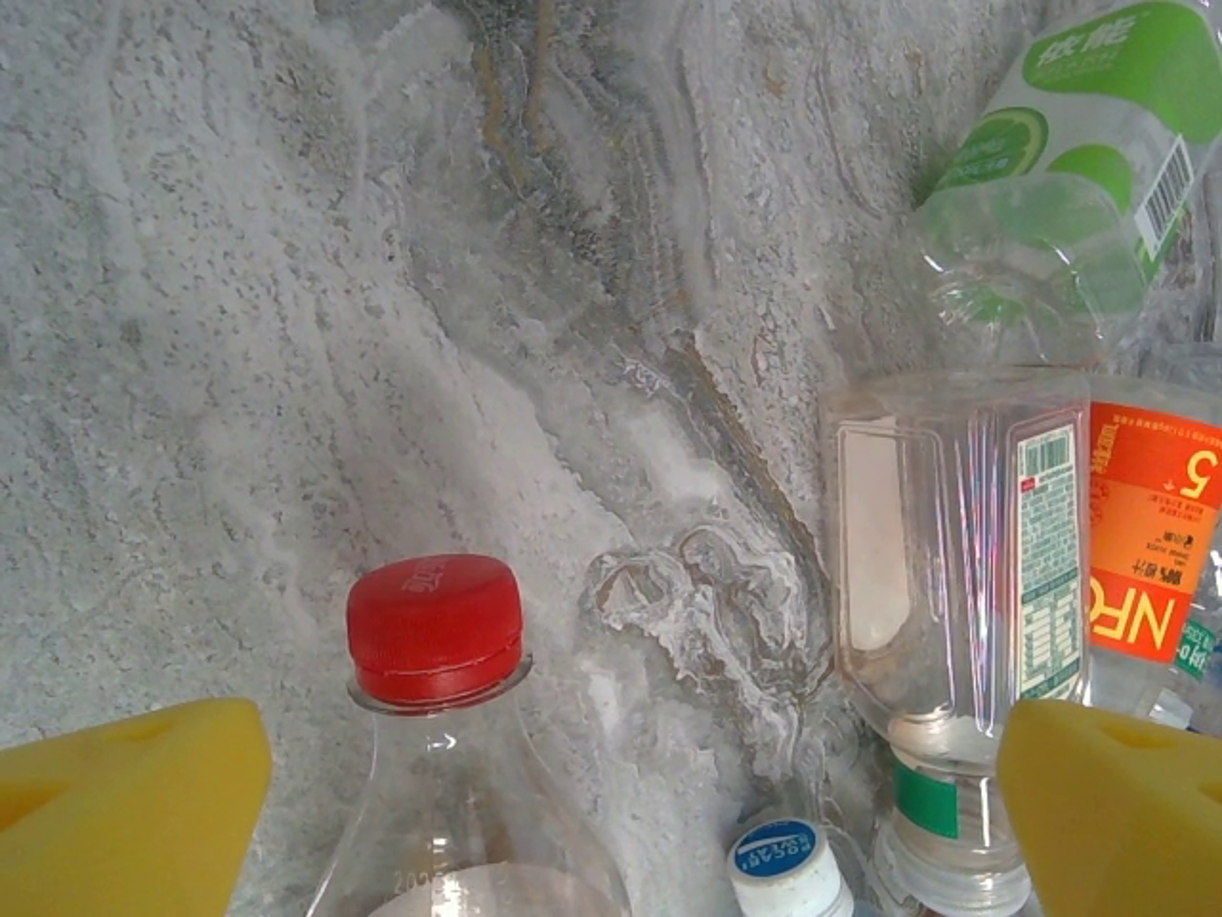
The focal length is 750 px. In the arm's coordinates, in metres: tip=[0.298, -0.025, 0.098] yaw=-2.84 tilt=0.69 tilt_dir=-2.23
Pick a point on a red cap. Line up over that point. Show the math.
Red cap: at (434, 621)
Where the gripper would land: (498, 653)
Gap right in the picture ≈ -0.011 m
Gap up in the picture ≈ 0.006 m
Picture right, in the arm's axes = (cos(yaw), sin(yaw)) = (cos(-2.84), sin(-2.84)) = (-0.955, -0.297)
Picture up, in the arm's axes = (-sin(yaw), cos(yaw)) = (0.297, -0.955)
Move = gap right × picture right + gap up × picture up = -0.011 × (-0.955, -0.297) + 0.006 × (0.297, -0.955) = (0.012, -0.002) m
New position = tip + move = (0.298, -0.025) + (0.012, -0.002) = (0.310, -0.027) m
Distance to move = √(0.012² + (-0.002)²) = 0.012 m
Lined up before the move (within 0.02 m)? 0.012 < 0.02, so yes
